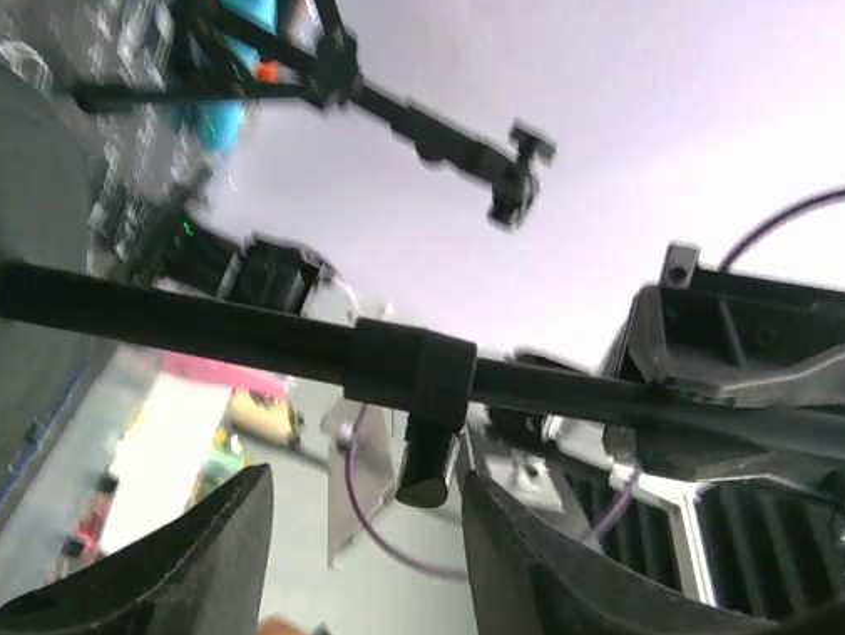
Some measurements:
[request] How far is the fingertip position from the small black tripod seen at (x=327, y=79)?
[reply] 9.3 inches.
